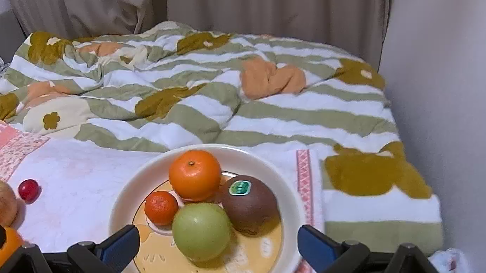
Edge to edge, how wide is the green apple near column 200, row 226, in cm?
5.3 centimeters
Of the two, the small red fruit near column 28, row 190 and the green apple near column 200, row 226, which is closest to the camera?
the green apple
